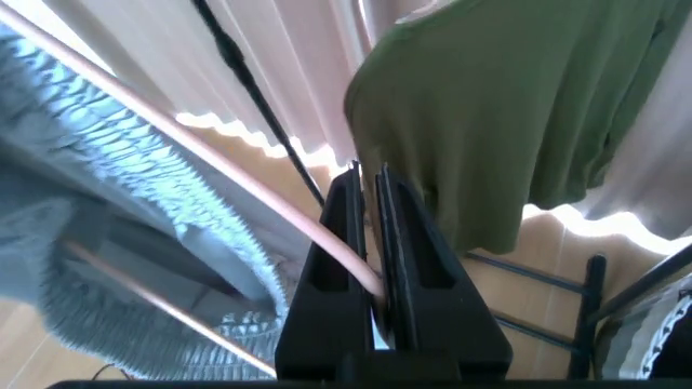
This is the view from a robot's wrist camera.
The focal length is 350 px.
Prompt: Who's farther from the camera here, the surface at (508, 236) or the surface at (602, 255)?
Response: the surface at (602, 255)

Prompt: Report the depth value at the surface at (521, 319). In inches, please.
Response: 36.0 inches

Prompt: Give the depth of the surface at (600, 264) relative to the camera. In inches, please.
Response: 36.5 inches

